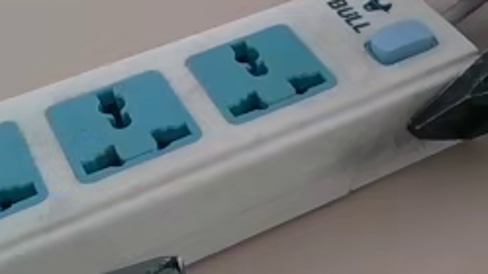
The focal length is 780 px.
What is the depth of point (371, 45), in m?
0.228
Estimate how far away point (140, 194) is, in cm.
19.9
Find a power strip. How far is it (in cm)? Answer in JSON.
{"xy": [181, 149], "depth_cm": 20.5}
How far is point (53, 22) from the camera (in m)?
0.309
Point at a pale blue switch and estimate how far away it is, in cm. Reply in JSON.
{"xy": [404, 38], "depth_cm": 22.9}
